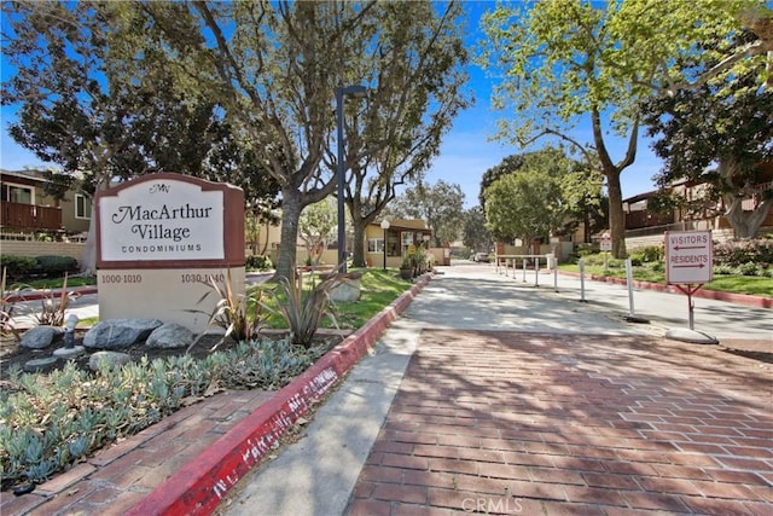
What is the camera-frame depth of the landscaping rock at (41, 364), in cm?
435.5
